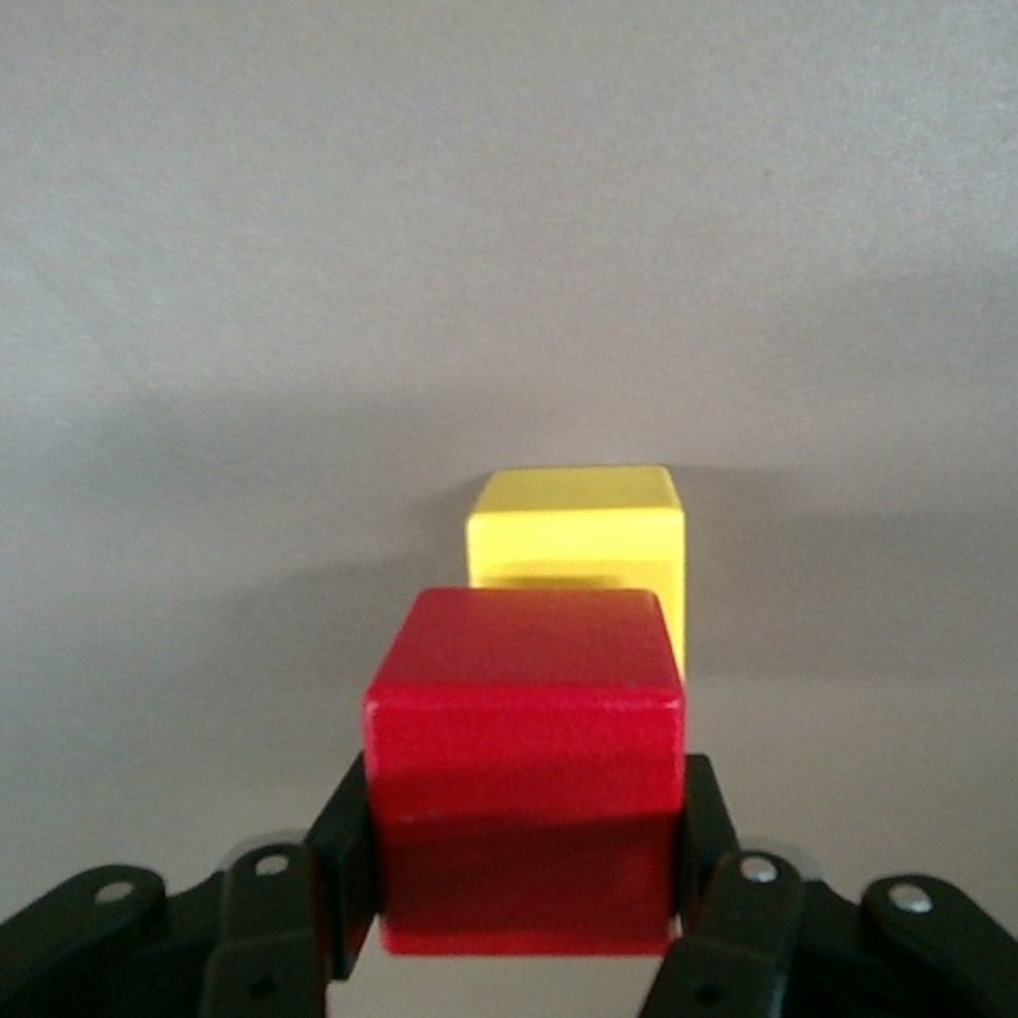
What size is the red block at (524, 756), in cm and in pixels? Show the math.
Actual span ≈ 6.7 cm
Edge pixels: (524, 590), (524, 953)
Span in the image = 953 - 590 = 363 px
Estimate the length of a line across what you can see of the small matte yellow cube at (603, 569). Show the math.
Actual span ≈ 5.0 cm
Edge pixels: (469, 569), (683, 569)
Span in the image = 683 - 469 = 214 px
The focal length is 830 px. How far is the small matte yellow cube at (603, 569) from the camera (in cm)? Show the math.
Distance from the camera = focal length * actual span / span in the image = 830 * 5.0 / 214 = 19.4 cm
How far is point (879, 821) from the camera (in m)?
0.265
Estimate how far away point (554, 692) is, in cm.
13.0
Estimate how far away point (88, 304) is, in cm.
23.3
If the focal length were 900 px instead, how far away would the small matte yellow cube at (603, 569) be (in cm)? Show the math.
Distance from the camera = focal length * actual span / span in the image = 900 * 5.0 / 214 = 21.0 cm
